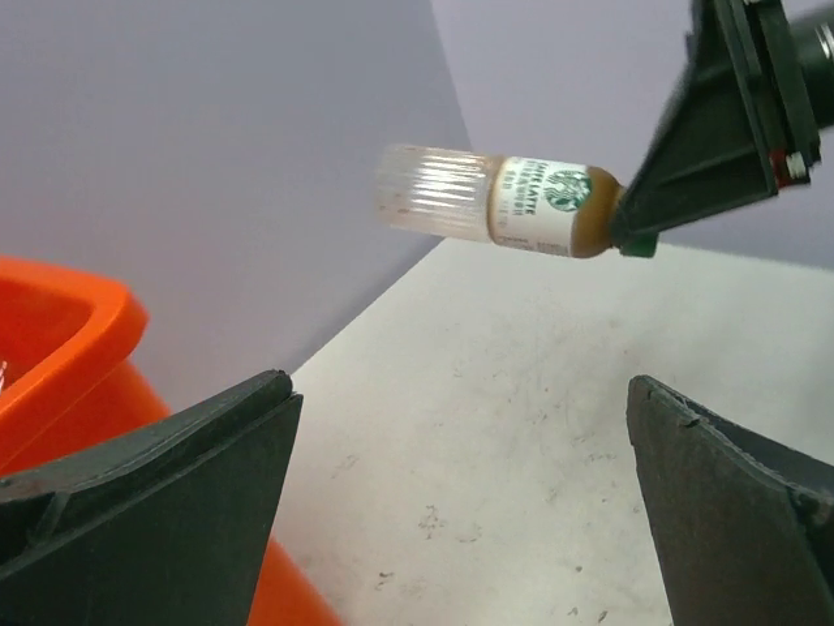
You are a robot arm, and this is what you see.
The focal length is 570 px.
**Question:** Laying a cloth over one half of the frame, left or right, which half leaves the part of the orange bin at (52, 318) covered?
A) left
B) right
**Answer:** A

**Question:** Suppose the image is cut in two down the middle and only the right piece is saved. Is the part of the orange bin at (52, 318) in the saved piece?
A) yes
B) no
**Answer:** B

